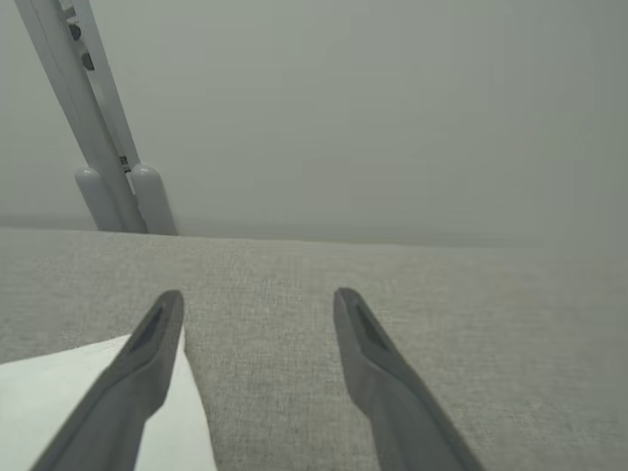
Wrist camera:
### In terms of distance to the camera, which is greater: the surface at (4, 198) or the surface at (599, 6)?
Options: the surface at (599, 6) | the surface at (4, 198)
the surface at (4, 198)

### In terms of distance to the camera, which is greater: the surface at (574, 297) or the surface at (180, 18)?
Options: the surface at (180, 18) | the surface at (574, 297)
the surface at (180, 18)

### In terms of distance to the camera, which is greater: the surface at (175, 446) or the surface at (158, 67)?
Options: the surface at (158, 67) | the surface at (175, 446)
the surface at (158, 67)

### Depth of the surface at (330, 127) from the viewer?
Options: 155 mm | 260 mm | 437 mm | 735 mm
437 mm

